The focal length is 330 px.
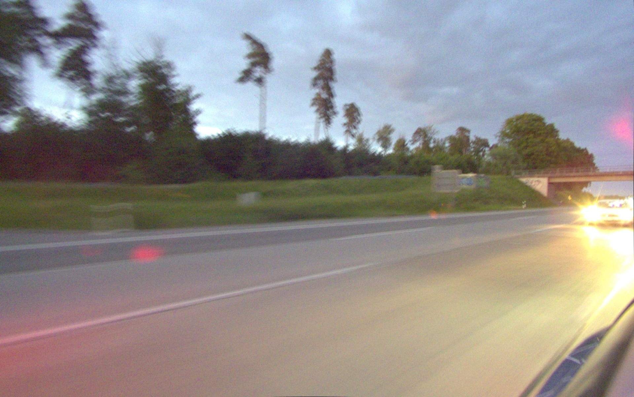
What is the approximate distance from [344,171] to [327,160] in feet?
18.3

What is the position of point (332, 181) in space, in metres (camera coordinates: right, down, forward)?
(3.00, -1.88, 49.06)

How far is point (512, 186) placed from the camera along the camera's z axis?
210 feet

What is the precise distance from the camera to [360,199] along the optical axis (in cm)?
3035

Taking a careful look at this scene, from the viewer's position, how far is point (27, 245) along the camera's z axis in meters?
9.91

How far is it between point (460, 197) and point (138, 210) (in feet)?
127

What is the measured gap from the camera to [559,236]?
12.6 m

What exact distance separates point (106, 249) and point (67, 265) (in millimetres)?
2012

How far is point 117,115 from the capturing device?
46.9 meters

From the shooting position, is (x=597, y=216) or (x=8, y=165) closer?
(x=597, y=216)

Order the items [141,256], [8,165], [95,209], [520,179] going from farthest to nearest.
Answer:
[520,179] > [8,165] > [95,209] > [141,256]

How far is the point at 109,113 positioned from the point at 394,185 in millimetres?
45302

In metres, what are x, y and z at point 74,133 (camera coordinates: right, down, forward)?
(-30.57, -7.51, 42.12)

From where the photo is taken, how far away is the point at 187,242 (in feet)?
35.1

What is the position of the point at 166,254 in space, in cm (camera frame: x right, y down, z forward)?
(-380, 149, 852)

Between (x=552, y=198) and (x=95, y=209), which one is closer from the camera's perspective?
(x=95, y=209)

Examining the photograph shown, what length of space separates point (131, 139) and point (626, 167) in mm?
81997

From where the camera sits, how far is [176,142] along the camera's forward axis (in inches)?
1735

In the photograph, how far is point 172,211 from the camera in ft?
59.3

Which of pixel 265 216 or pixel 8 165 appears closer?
pixel 265 216

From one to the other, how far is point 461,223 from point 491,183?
53.0 m

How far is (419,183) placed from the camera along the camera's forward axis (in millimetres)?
61510

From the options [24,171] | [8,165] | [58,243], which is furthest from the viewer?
[8,165]
